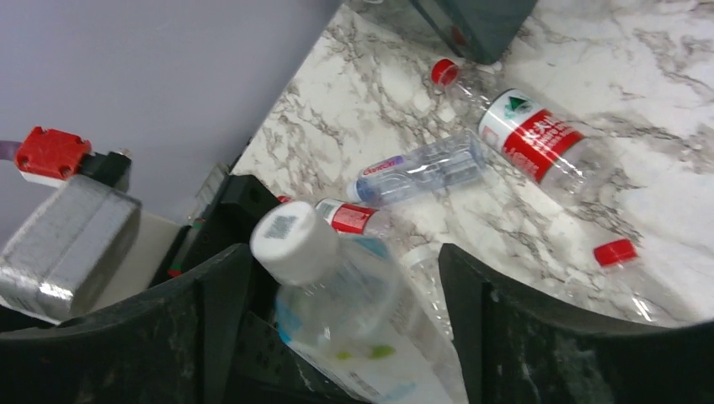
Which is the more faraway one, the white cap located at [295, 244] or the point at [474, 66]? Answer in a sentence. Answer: The point at [474, 66] is further away.
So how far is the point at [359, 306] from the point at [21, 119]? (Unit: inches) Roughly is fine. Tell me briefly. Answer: Best guess: 24 in.
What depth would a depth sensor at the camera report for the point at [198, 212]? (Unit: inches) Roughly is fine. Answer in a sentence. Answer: Its depth is about 30 in.
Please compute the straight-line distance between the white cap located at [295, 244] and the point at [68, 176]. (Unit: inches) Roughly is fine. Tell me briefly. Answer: roughly 3 in
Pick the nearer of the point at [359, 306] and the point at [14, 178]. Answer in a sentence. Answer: The point at [359, 306] is closer.
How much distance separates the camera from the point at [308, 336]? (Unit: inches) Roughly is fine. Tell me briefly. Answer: About 6 in from the camera.
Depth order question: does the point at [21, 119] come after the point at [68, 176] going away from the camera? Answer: Yep.
